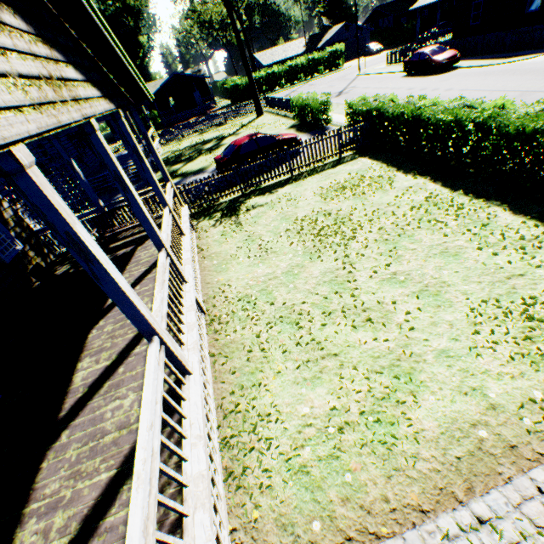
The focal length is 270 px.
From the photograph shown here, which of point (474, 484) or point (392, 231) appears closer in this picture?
point (474, 484)

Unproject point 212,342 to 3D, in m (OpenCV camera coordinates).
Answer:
(-1.35, 1.58, 6.12)

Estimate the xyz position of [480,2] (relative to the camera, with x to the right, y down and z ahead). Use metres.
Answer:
(19.90, -25.73, 25.94)

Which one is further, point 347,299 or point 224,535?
point 347,299

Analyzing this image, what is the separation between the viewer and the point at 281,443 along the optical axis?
4.16m

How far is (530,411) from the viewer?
3.63 metres

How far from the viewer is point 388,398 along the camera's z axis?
14.0ft

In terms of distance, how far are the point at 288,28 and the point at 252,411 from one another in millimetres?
102895

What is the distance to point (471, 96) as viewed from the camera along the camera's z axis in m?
15.0

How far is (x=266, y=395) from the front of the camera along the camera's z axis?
4816mm

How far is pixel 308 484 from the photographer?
12.1ft

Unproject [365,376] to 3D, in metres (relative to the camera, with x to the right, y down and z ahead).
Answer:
(1.58, 1.77, 4.62)

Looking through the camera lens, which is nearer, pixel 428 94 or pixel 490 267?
pixel 490 267

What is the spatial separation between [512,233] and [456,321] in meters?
3.12

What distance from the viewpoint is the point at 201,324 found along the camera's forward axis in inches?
261

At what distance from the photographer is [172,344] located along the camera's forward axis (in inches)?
156

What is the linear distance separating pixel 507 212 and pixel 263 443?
781 cm

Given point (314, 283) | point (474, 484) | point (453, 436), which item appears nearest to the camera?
point (474, 484)

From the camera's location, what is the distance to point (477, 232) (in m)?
6.60

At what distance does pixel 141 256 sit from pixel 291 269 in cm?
451

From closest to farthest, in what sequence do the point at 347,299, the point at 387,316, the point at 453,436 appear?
1. the point at 453,436
2. the point at 387,316
3. the point at 347,299

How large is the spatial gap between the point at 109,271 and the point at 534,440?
5.55 meters

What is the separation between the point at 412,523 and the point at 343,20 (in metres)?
88.0
